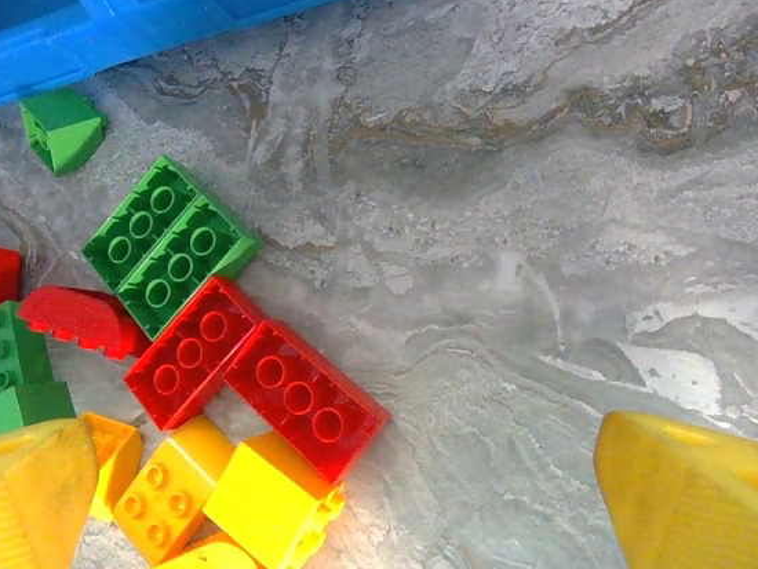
Suppose the right side of the image were blacked out. Would the green lego at (61, 124) be hidden?
No

From the camera's view, to sweep the green lego at (61, 124) away from the gripper, do you sweep to the left?
Yes

To move the blue tray at (25, 0) toward the middle of the image, do I slide it right or left?
Right

